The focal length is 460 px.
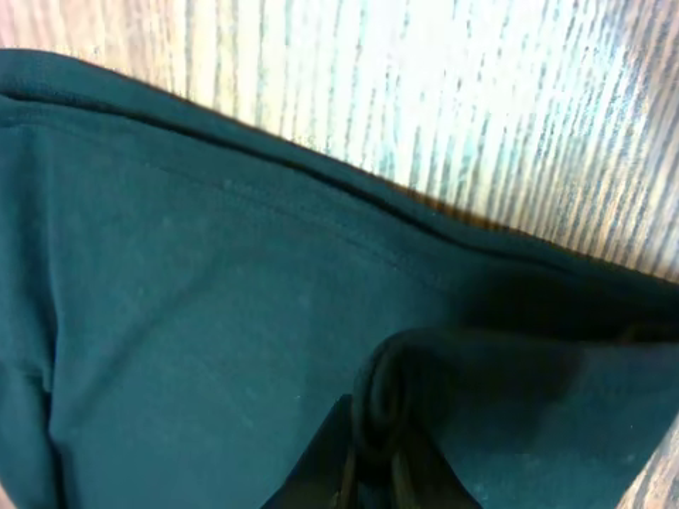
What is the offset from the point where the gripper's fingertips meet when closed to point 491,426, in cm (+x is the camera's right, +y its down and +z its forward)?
(4.0, 1.8, 4.1)

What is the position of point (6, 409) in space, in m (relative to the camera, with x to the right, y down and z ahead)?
(-0.179, 0.084, 0.259)

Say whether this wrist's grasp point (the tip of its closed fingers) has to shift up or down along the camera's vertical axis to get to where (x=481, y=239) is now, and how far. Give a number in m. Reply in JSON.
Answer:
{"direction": "up", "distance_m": 0.039}

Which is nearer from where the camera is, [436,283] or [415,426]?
[415,426]

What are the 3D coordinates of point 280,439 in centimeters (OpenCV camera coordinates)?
(-2.4, 7.7, 19.4)

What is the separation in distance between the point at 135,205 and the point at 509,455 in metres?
0.16

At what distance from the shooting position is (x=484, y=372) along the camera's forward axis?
129mm

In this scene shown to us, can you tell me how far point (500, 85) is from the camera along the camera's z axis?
11.4cm

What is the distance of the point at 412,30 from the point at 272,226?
0.248 ft

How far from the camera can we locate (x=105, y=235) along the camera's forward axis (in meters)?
0.20

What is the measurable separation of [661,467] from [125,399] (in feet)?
0.73

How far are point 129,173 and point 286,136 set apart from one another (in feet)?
0.23

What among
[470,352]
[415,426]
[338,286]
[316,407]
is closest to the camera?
[415,426]

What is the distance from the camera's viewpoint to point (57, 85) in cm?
18.0

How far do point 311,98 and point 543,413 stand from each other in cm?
11.5

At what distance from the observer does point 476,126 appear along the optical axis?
4.72 inches

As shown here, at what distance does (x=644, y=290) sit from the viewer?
11.1 cm

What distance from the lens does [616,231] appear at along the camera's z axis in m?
0.11

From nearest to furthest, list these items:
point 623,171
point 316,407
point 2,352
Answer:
point 623,171 → point 316,407 → point 2,352

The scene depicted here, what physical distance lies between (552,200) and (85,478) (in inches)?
11.51

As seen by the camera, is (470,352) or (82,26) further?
(82,26)

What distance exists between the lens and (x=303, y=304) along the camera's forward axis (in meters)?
0.16

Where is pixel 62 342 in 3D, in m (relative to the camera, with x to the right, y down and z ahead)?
(-0.131, 0.042, 0.228)

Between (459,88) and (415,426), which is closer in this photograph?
(415,426)

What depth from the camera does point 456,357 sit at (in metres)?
0.13

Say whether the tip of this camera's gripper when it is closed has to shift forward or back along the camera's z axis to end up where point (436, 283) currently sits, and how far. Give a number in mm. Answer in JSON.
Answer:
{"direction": "forward", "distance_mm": 42}

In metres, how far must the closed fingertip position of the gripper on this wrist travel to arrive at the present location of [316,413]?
0.09
